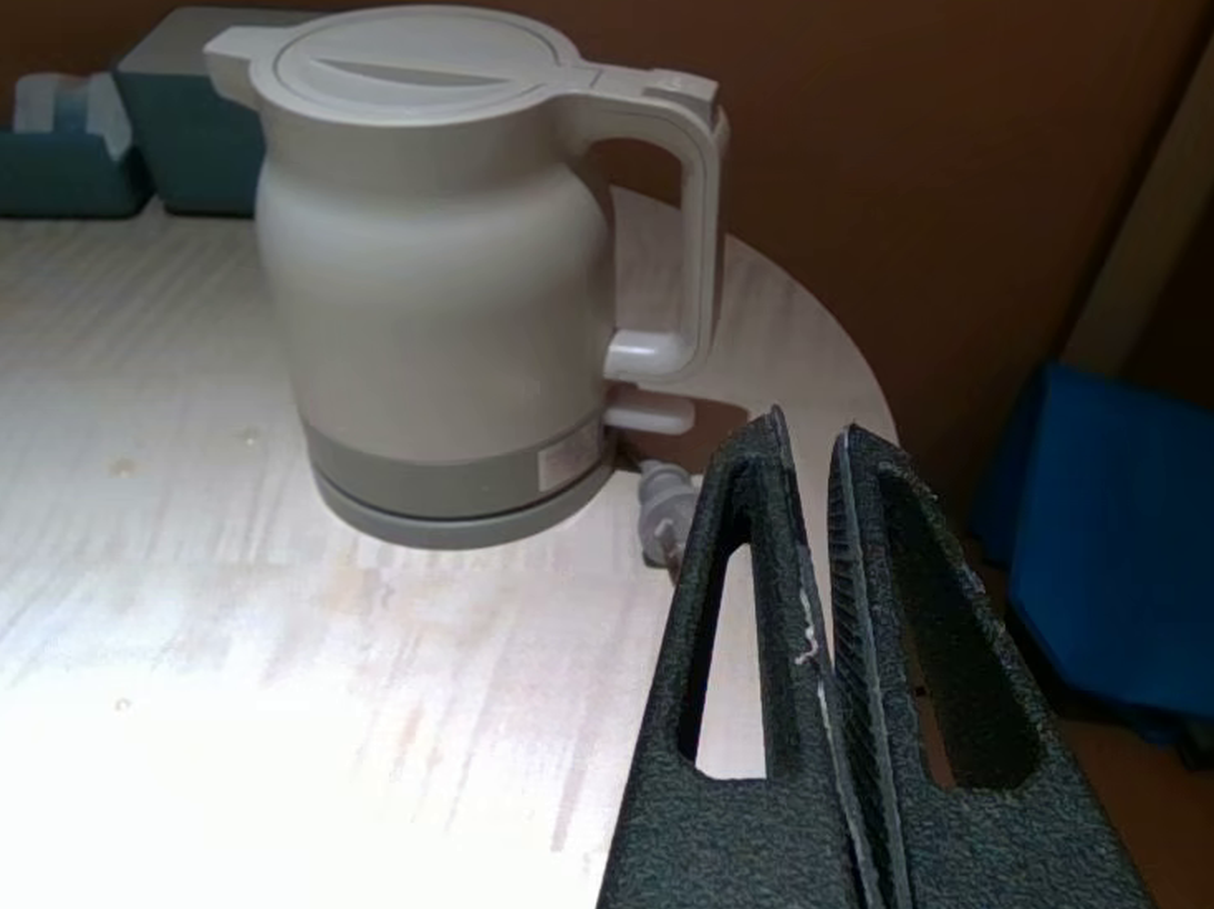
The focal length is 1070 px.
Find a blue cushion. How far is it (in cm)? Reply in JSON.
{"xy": [1193, 530], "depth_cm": 75.8}
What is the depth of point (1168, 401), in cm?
78.6
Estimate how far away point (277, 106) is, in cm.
35.3
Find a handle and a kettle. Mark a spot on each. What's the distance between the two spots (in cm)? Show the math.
Handle: at (656, 108), depth: about 36.6 cm
Kettle: at (436, 108), depth: about 34.5 cm
Gap across the image: about 7.0 cm
Depth gap = 36.6 - 34.5 = 2.1 cm
Distance = sqrt(gap across the image^2 + depth gap^2) = sqrt(7.0^2 + 2.1^2) = 7.3 cm
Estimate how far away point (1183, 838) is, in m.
0.694
